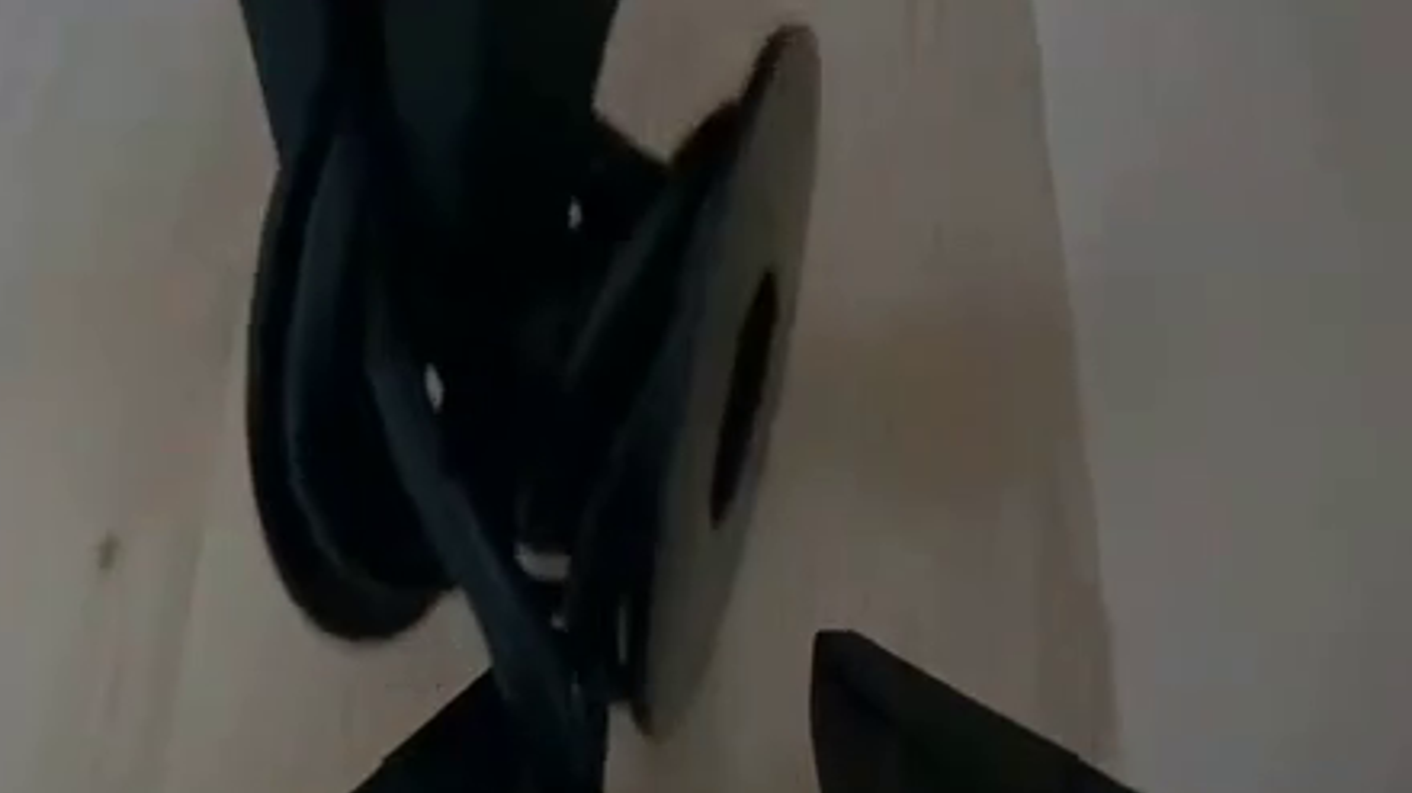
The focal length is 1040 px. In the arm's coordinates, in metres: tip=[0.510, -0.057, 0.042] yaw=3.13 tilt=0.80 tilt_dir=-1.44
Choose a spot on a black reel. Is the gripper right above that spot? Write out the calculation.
Black reel: at (521, 319)
Going straight down, the gripper lands at: (710, 744)
Error right in the picture ≈ -0.012 m
Error up in the picture ≈ 0.027 m
Picture right, in the arm's axes = (cos(yaw), sin(yaw)) = (cos(3.13), sin(3.13)) = (-1.000, 0.012)
Picture up, in the arm's axes = (-sin(yaw), cos(yaw)) = (-0.012, -1.000)
Move = error right × picture right + error up × picture up = -0.012 × (-1.000, 0.012) + 0.027 × (-0.012, -1.000) = (0.012, -0.027) m
Goal = tip + move = (0.510, -0.057) + (0.012, -0.027) = (0.522, -0.084) m
Distance to move = √(0.012² + (-0.027)²) = 0.030 m
Lined up (within 0.02 m)? 0.030 ≥ 0.02, so no
